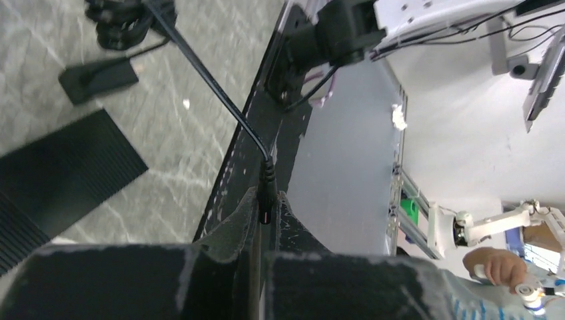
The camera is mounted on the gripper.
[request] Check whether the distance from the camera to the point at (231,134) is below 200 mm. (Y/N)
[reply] N.
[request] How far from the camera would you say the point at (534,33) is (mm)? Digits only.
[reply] 628
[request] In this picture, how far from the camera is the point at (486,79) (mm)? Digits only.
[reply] 1005
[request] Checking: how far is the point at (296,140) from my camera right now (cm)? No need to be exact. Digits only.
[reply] 47
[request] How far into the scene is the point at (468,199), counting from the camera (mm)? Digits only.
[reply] 2031
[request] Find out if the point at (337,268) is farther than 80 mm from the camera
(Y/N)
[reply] N.
